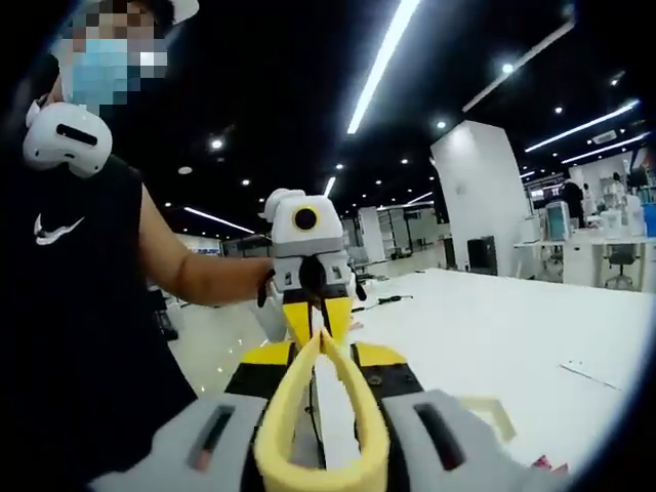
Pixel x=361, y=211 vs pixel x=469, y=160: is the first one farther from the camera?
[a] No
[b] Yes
b
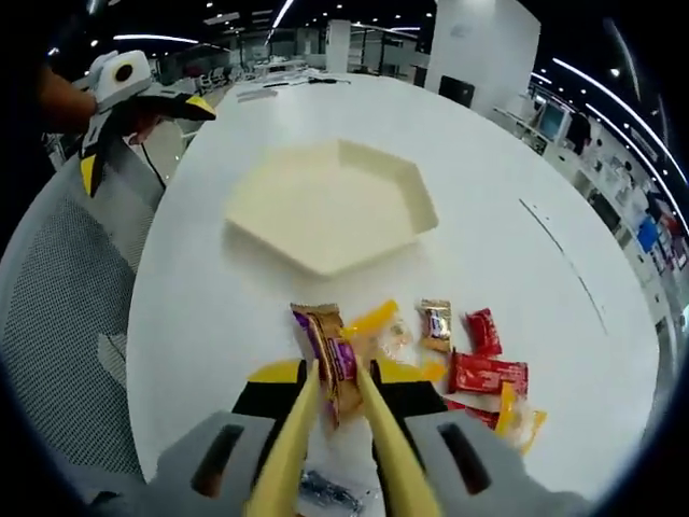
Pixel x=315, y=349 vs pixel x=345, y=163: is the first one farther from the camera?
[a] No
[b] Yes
a
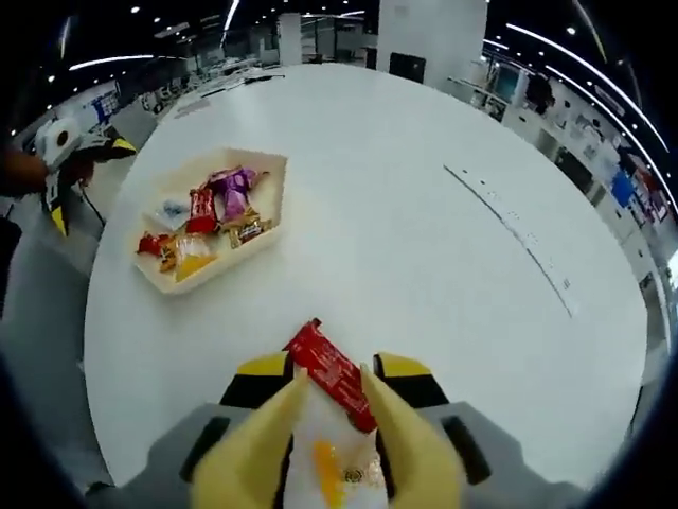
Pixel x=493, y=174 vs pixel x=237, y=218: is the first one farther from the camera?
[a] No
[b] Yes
b
